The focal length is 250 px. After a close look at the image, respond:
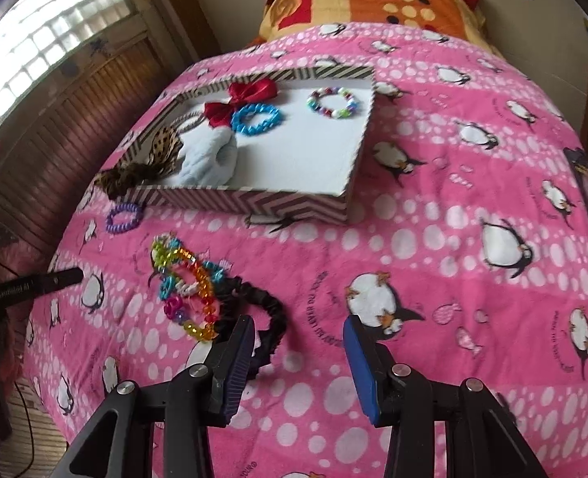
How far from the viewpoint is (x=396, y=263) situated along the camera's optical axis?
162mm

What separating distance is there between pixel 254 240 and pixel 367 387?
0.149m

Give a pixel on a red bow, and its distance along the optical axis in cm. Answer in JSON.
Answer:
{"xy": [243, 101], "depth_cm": 30.3}

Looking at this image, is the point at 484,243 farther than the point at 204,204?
No

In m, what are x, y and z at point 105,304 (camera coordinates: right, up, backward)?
(-0.202, -0.066, -0.208)

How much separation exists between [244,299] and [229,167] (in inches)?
5.14

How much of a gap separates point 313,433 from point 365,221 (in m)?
0.151

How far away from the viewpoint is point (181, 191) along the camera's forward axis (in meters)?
0.209

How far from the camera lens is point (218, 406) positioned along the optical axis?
0.060m

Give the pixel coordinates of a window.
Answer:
(38, 41)

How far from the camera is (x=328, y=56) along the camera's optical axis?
33.7cm

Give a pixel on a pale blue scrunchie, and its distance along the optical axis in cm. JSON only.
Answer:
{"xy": [210, 157], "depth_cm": 20.6}

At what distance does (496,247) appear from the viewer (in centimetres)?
14.6

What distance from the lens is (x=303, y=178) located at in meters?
0.221

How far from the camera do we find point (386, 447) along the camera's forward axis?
0.101 m

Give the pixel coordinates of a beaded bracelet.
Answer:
(334, 101)

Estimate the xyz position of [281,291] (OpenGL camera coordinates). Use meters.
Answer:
(-0.009, -0.036, -0.172)

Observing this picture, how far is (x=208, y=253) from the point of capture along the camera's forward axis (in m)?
0.204

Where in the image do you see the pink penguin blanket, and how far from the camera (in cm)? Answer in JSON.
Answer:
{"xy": [435, 213], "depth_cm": 17.4}

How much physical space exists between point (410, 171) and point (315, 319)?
0.150 m

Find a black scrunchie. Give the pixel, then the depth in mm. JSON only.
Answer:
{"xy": [274, 314], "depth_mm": 156}

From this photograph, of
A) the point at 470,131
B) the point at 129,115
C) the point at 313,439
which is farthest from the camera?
the point at 129,115

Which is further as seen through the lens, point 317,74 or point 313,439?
point 317,74
